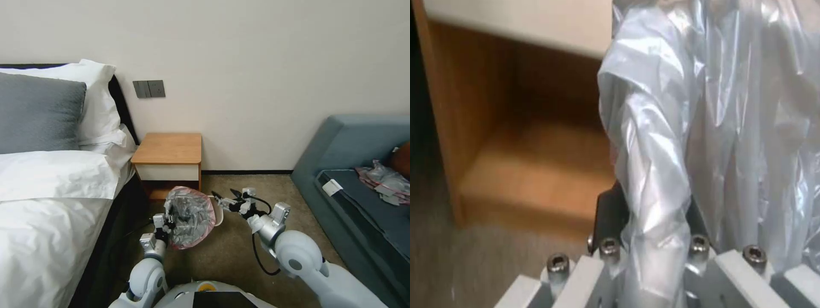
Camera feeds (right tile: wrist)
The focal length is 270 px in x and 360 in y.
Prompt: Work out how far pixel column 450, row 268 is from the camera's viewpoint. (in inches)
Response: Pixel column 450, row 268 sits about 17.0 inches away.

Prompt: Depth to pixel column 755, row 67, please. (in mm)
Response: Roughly 155 millimetres.

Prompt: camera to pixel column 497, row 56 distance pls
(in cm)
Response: The depth is 53.4 centimetres.

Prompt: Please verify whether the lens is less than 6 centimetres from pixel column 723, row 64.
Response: No.

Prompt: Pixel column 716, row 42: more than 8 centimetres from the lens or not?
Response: Yes.

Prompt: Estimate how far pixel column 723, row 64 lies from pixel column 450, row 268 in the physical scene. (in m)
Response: About 0.462 metres.

